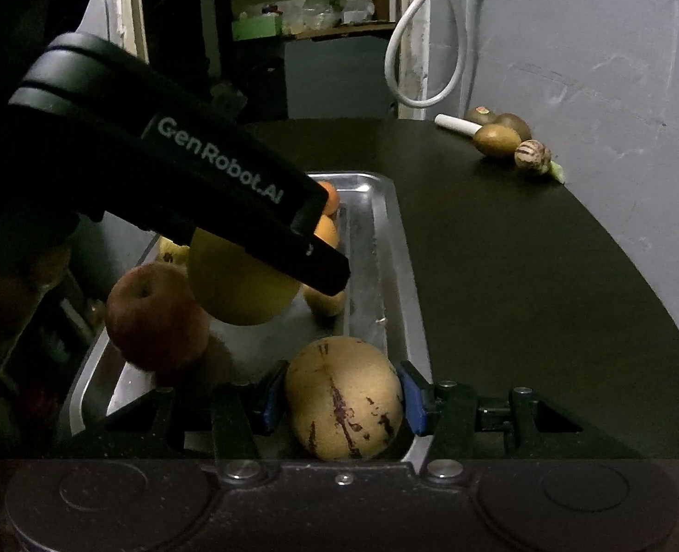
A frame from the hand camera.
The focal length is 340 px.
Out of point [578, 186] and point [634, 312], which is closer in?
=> point [634, 312]
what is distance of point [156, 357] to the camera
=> 0.159 metres
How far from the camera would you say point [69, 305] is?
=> 1.006 metres
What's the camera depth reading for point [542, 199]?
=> 0.352 metres
